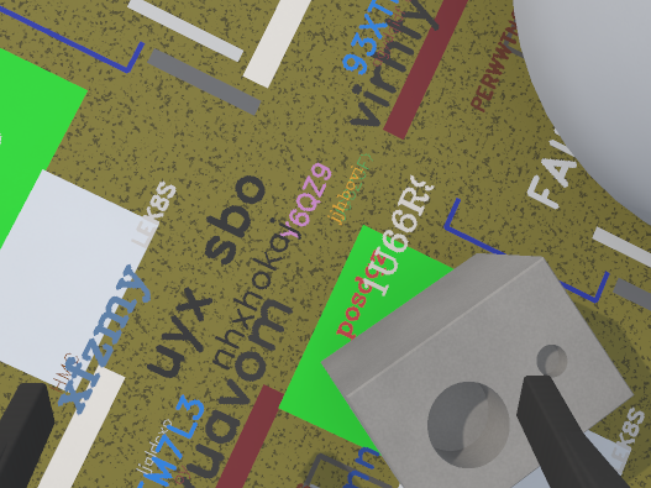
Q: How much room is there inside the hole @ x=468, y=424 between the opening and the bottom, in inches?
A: 0.5 inches
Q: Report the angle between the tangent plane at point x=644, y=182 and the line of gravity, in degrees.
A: 14°
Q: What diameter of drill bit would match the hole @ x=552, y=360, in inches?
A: 0.3 inches
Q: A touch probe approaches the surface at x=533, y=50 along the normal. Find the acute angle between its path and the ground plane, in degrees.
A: 15°
